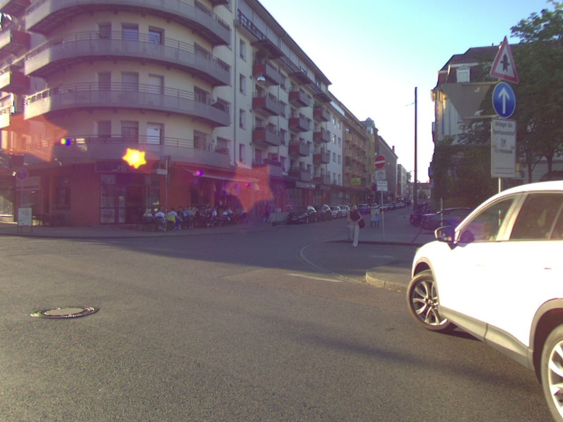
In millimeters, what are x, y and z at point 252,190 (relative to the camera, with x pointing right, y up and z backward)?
(-2495, 1743, -40061)

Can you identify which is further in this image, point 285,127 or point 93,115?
point 285,127

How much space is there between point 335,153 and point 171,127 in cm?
4681

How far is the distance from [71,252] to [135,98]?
1355cm

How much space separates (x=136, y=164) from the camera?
26135 millimetres

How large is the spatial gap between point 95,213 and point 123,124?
533cm

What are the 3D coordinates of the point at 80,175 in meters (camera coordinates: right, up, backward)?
(-11.91, 2.03, -27.43)

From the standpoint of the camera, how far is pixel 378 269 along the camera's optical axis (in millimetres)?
11147

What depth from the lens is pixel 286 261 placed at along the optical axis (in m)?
13.3

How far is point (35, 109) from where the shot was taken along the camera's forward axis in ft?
92.8

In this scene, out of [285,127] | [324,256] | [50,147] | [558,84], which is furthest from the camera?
[285,127]

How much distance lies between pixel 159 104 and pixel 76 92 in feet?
18.3

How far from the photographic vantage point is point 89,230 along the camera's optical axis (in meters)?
26.3

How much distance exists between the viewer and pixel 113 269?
10.6m

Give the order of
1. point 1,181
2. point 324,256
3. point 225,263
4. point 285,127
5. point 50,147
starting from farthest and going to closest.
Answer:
point 285,127 > point 1,181 > point 50,147 > point 324,256 > point 225,263

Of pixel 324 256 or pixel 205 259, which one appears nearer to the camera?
pixel 205 259

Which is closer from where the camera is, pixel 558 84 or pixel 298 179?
pixel 558 84

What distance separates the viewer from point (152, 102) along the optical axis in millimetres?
25875

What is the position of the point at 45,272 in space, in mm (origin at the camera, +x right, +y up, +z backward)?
(-5069, -1273, -10031)

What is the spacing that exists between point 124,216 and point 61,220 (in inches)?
196

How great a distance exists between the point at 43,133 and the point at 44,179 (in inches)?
118

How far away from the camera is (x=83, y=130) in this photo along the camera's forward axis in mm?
27080

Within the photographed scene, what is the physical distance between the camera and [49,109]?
26.9m
